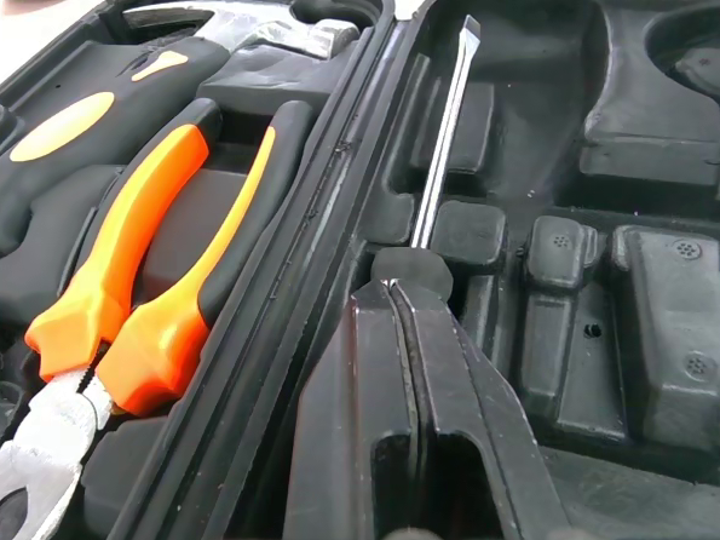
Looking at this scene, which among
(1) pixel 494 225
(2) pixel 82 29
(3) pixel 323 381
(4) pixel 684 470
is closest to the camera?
(3) pixel 323 381

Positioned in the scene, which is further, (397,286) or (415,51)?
(415,51)

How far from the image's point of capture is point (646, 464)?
0.09 metres

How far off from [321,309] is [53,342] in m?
0.06

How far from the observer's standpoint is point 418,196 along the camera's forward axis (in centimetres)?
12.3

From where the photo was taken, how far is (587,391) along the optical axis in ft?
0.31

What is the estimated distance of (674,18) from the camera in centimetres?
14.6

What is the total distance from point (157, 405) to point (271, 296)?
0.03 m

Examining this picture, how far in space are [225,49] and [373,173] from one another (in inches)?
3.61

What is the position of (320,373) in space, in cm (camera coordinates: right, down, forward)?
(-0.5, 1.4, 6.5)

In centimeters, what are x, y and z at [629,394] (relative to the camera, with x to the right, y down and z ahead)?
(5.2, 2.4, 9.1)

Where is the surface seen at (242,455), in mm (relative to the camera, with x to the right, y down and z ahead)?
(-20, 33, 83)

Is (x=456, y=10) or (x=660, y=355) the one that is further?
(x=456, y=10)

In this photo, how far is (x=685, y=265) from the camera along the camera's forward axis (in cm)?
9.8

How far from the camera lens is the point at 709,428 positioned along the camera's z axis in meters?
0.08

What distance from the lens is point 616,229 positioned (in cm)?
11.0

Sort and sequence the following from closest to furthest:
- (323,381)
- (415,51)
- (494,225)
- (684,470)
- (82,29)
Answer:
(323,381) → (684,470) → (494,225) → (415,51) → (82,29)

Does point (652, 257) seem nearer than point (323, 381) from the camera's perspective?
No

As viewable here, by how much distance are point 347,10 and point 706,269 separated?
14.7cm

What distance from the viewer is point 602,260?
0.11 m

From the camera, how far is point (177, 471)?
82 millimetres

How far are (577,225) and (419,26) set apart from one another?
8.4 cm

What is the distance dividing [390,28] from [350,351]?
0.13 m
